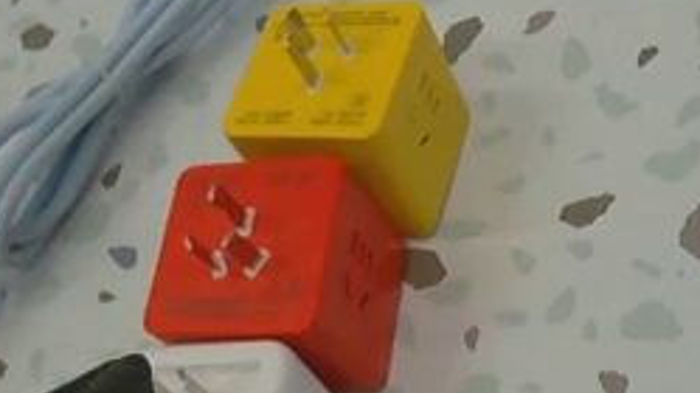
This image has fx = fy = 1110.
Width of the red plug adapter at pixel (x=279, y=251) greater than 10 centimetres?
No
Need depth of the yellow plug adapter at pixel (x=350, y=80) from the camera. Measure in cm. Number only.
36.1
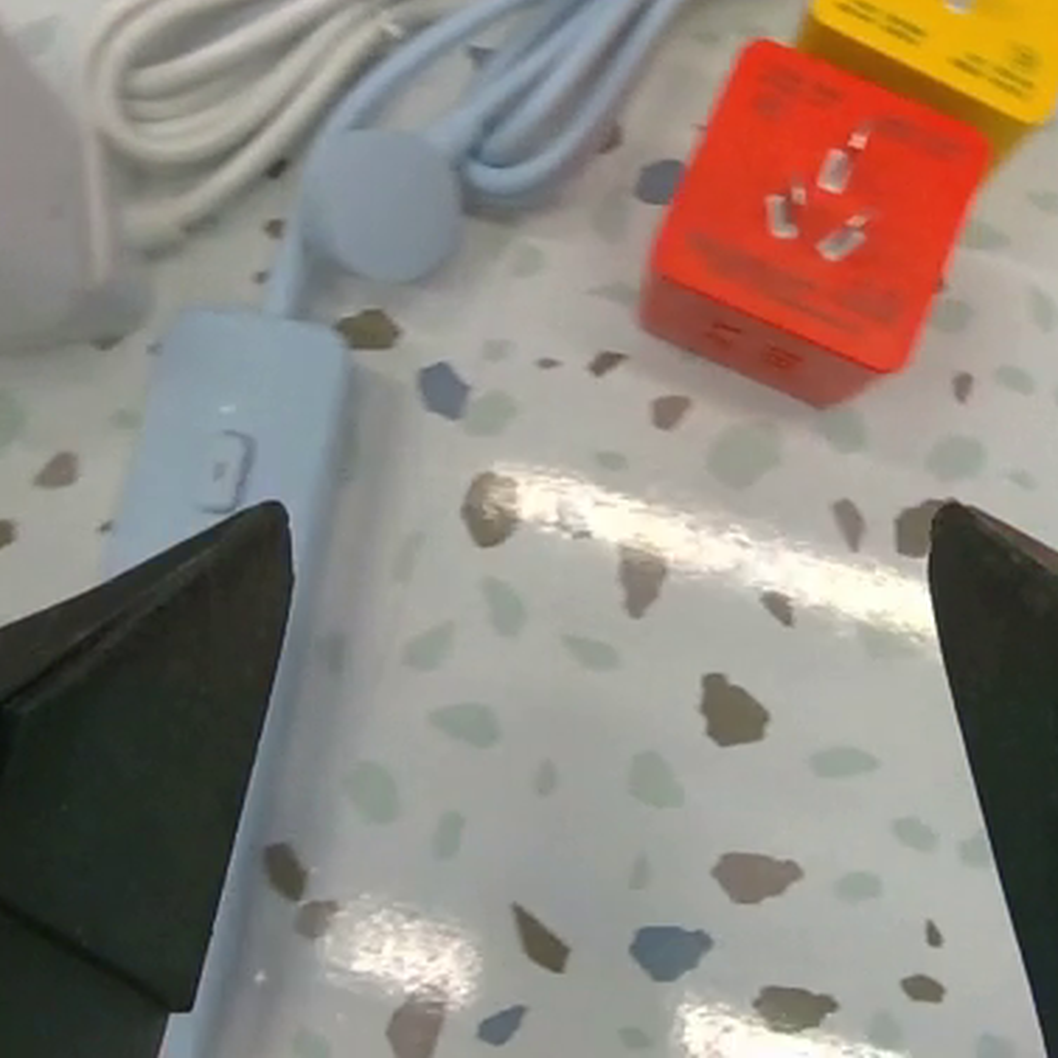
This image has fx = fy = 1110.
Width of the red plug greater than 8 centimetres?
No
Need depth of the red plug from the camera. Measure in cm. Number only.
23.7
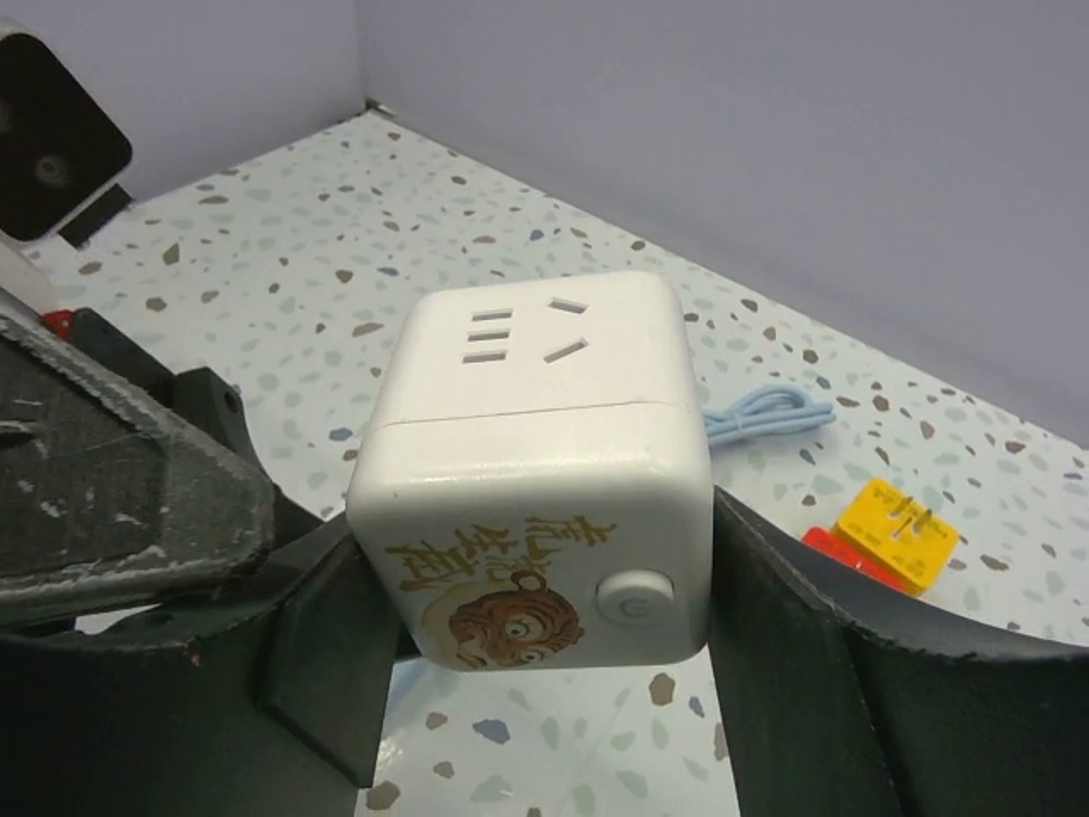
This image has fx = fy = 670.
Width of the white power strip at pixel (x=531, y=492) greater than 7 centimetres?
No
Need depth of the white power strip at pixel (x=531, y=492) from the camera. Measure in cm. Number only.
9.8
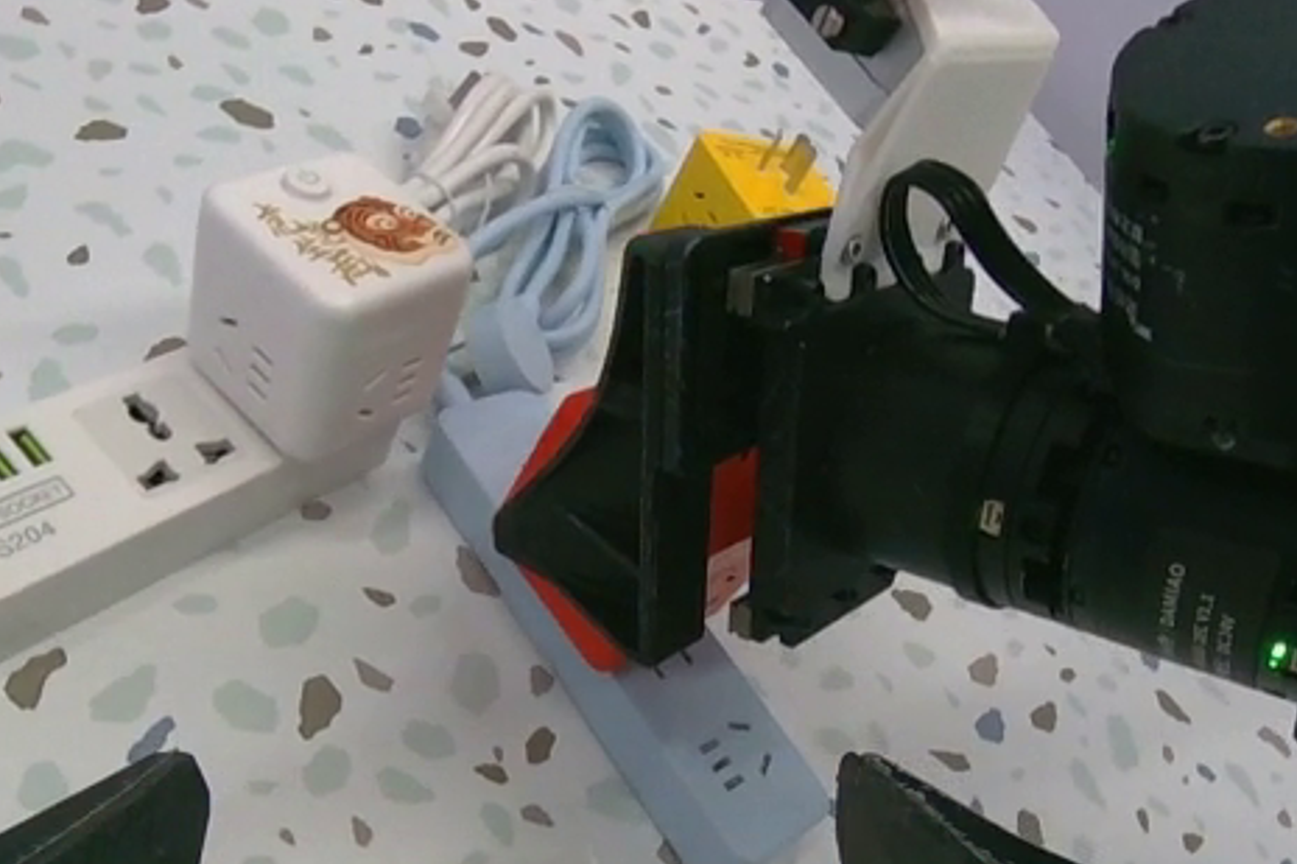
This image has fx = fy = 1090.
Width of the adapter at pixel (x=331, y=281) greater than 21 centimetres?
No
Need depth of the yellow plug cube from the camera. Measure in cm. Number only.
44.6
